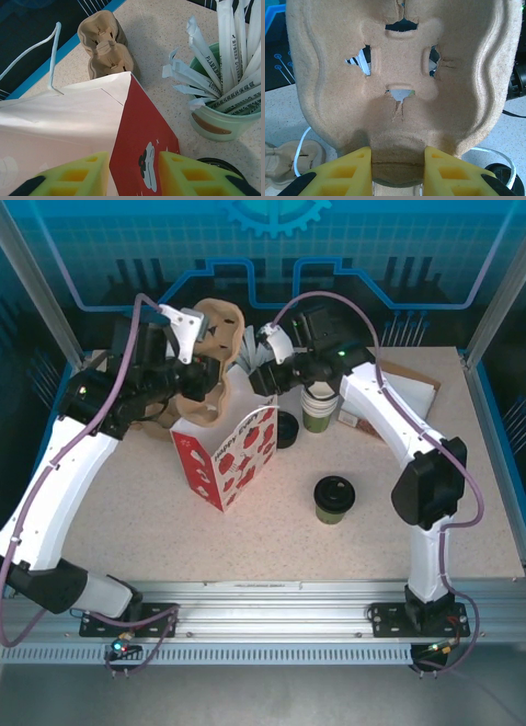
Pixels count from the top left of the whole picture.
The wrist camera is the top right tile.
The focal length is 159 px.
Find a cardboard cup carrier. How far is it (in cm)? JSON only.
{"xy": [399, 61], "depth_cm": 11.1}
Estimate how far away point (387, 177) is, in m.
0.087
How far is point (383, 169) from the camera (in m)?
0.086
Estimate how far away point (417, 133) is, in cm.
8.6
